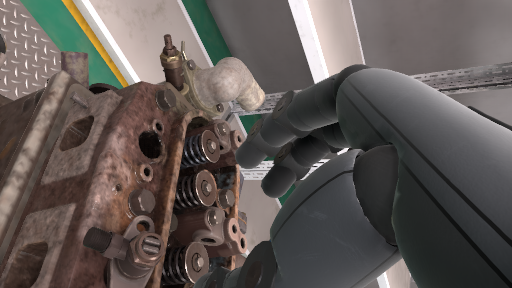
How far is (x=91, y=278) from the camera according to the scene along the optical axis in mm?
259

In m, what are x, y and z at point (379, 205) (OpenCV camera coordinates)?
(0.028, 0.014, 0.081)

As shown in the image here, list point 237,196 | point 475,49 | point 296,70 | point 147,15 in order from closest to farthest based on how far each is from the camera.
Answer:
point 237,196
point 147,15
point 475,49
point 296,70

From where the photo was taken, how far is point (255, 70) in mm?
1715

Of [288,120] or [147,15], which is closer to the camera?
[288,120]

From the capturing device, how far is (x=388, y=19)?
1340 mm

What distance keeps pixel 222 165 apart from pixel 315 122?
309 millimetres

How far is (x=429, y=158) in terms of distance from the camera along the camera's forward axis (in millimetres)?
73

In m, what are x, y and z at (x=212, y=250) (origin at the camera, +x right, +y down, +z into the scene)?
(-0.046, 0.113, 0.385)

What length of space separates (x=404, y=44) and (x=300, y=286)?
1.469 m

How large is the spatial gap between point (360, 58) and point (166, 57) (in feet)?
3.020

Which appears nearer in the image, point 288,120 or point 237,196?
point 288,120

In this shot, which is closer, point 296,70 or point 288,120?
point 288,120

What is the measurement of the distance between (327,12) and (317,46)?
140 millimetres

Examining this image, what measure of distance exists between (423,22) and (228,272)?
1410 millimetres

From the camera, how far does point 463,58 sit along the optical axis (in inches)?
53.21

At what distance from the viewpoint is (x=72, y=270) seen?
0.815 feet

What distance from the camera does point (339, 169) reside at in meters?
0.089

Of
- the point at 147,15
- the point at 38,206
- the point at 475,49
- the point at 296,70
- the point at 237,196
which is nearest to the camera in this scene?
the point at 38,206

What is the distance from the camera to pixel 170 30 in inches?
50.30

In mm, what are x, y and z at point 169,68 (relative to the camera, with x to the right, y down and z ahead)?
(-101, -88, 423)

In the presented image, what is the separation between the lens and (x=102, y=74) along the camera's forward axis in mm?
1077

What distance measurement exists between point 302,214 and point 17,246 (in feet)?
0.936
